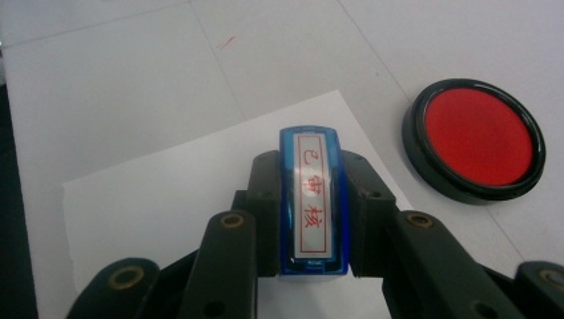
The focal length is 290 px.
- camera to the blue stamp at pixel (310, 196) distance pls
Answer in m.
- 0.083 meters from the camera.
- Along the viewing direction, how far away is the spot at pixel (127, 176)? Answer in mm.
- About 137 millimeters.
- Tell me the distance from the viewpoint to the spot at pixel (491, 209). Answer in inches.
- 5.7 inches.
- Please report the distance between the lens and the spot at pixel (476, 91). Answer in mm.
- 156 millimeters.
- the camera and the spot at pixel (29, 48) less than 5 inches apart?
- No
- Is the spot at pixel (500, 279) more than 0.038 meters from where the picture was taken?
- Yes
